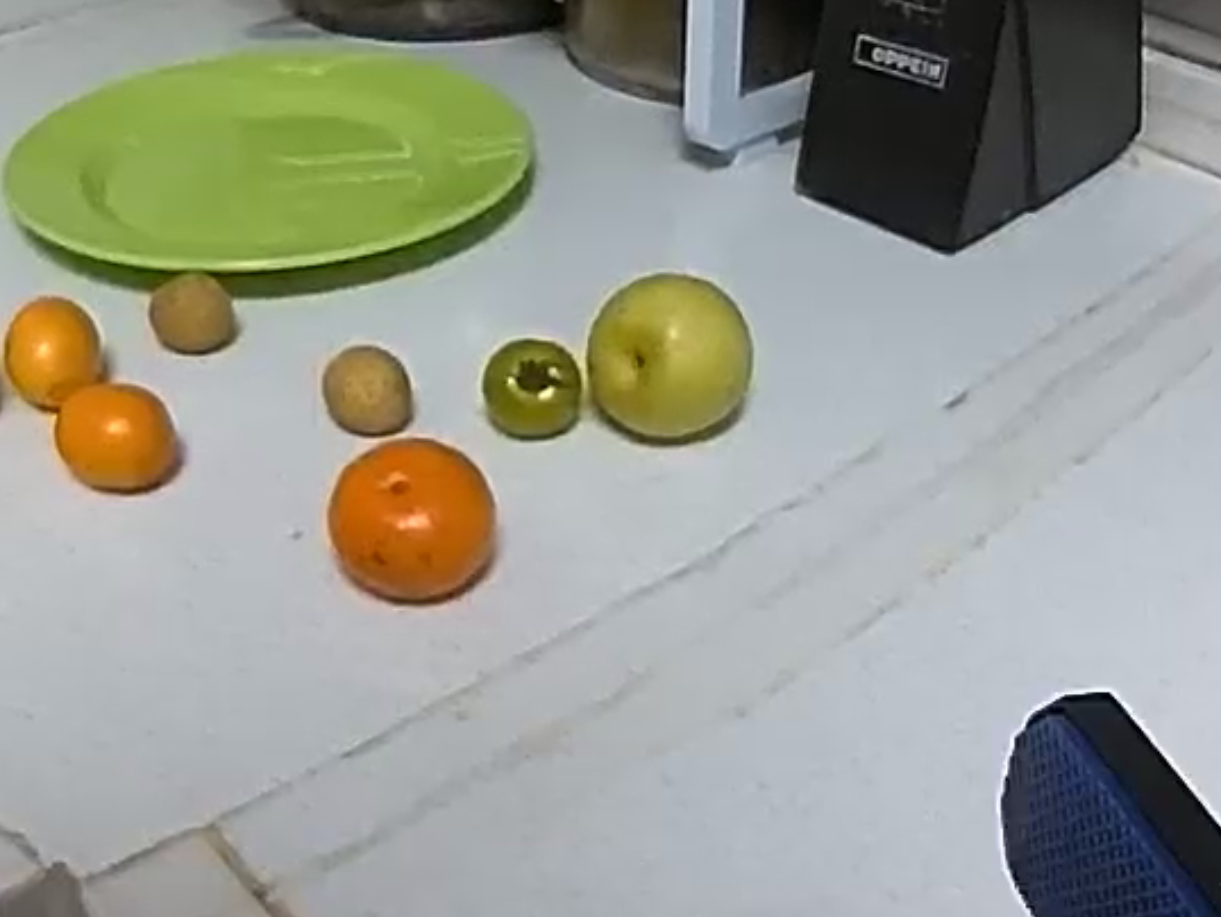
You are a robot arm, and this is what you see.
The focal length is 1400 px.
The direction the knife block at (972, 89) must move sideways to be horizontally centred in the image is left.
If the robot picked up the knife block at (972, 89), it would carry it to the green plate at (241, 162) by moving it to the left in the frame.
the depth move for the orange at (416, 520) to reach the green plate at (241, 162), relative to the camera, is farther
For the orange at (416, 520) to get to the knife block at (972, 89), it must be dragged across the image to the right.
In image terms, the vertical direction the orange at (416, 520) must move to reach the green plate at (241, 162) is up.
